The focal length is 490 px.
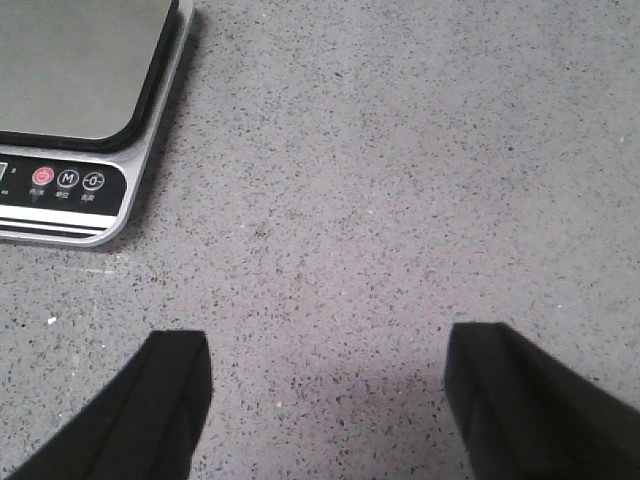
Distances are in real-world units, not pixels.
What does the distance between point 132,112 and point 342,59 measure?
0.15 metres

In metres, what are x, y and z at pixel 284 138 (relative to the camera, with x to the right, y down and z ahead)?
(-0.021, -0.059, 0.324)

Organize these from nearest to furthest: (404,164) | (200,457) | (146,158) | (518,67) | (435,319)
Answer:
(200,457), (435,319), (146,158), (404,164), (518,67)

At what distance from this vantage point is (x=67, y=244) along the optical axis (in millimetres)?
267

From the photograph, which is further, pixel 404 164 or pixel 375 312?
pixel 404 164

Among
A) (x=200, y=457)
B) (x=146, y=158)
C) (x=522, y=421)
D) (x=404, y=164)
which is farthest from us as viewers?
(x=404, y=164)

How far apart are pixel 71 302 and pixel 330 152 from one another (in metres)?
0.17

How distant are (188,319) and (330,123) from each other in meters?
0.16

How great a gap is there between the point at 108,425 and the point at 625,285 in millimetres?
284

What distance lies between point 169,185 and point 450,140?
183 mm

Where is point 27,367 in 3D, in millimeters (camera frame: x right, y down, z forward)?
(-148, 71, 254)

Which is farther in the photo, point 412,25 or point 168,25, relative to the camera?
point 412,25

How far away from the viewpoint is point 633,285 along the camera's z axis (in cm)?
27.9

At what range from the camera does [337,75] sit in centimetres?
35.1

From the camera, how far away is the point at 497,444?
0.260 ft

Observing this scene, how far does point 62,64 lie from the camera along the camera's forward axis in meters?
0.30

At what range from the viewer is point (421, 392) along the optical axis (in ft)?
0.82

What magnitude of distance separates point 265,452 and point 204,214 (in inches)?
5.38

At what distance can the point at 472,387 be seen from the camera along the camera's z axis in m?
0.09

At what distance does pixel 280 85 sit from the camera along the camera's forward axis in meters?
0.34

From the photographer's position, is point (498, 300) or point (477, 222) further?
point (477, 222)

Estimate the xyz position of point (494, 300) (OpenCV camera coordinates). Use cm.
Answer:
(9.8, 4.0, 27.4)

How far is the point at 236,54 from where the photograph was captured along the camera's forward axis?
1.175 feet
